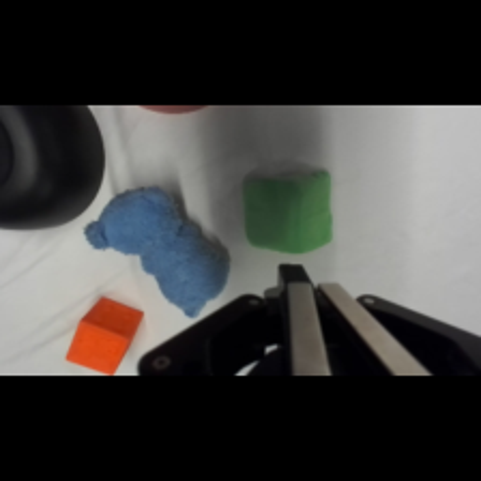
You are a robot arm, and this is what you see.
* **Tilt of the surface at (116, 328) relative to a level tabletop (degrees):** 82
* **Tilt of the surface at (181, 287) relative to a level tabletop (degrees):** 17
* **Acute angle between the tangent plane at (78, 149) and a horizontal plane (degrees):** 52
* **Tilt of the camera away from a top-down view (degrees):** 16
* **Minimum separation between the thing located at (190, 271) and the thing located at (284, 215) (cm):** 3
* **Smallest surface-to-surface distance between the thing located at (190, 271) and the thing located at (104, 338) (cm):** 6
